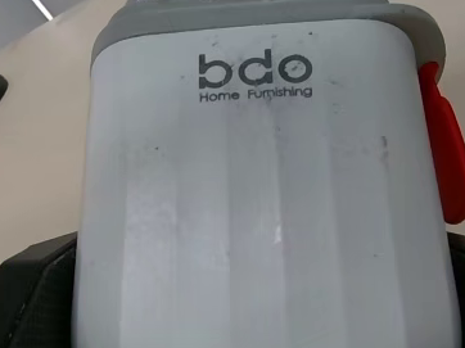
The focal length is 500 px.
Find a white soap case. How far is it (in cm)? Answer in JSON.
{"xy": [267, 233], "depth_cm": 7.4}
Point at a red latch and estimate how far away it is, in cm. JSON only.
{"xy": [445, 141], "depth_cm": 9.5}
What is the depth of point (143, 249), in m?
0.076
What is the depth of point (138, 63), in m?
0.090
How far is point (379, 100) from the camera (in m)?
0.082
